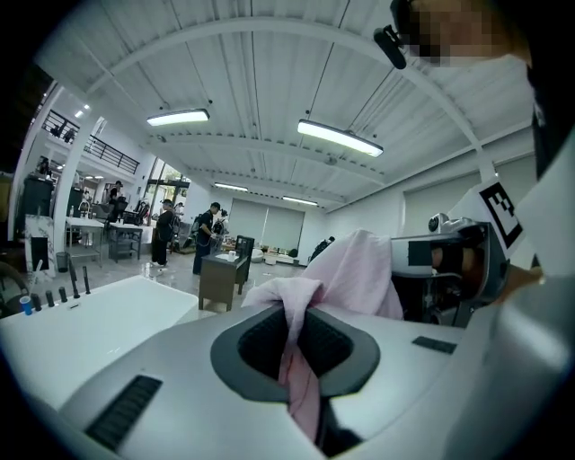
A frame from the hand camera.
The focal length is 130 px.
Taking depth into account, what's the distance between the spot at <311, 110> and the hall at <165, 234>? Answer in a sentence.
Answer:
From the spot at <311, 110> to the hall at <165, 234> it is 360.7 cm.
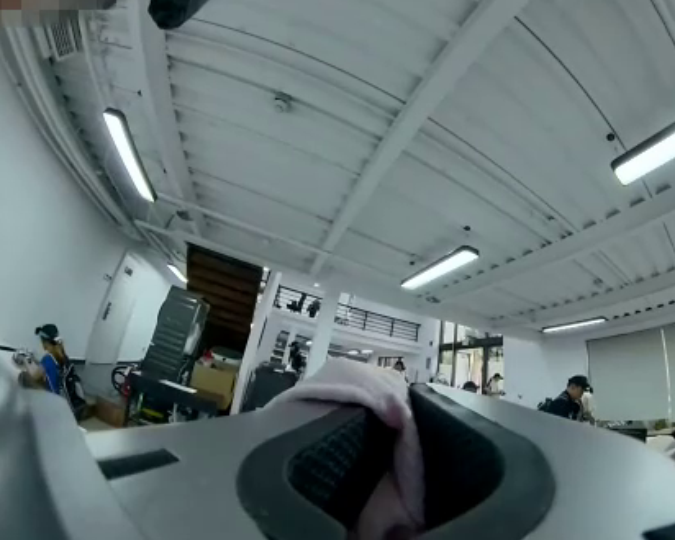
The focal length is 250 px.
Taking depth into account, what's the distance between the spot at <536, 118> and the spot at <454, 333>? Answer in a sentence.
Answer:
From the spot at <536, 118> to the spot at <454, 333> it is 451.0 cm.
